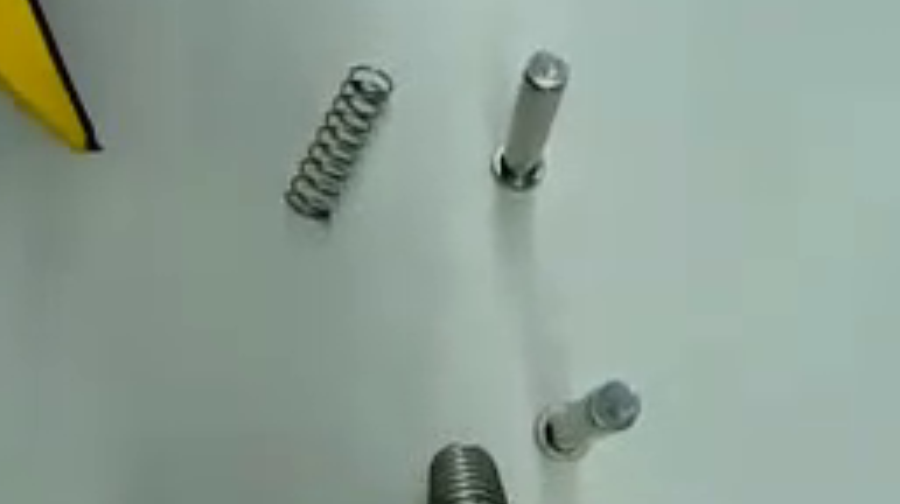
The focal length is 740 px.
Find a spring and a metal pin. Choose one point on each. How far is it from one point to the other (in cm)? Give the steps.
Spring: pixel (348, 120), depth ≈ 24.1 cm
Metal pin: pixel (520, 162), depth ≈ 22.8 cm
Difference across the image ≈ 5.7 cm
Depth difference = 24.1 - 22.8 = 1.3 cm
Total distance = √(difference across the image² + depth difference²) = √(5.7² + 1.3²) = 5.8 cm
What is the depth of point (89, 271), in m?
0.215
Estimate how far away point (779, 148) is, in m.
0.256
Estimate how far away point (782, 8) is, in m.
0.286
